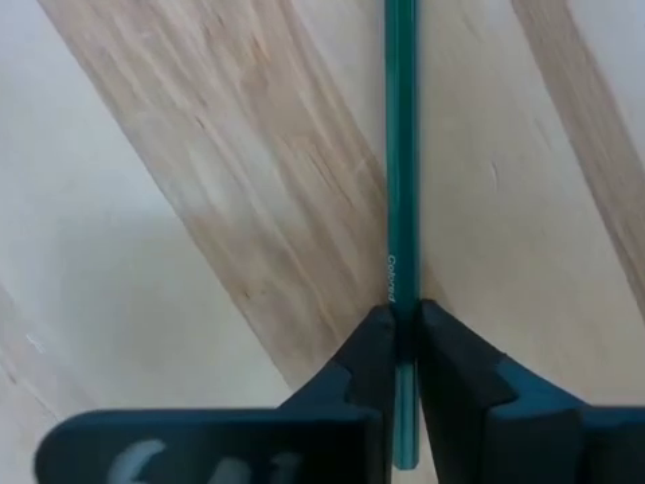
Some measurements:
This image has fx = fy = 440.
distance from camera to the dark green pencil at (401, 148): 87 mm
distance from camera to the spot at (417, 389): 96 mm
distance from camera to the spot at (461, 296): 93 mm
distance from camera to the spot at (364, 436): 35 mm
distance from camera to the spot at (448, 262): 92 mm
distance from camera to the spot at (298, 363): 97 mm
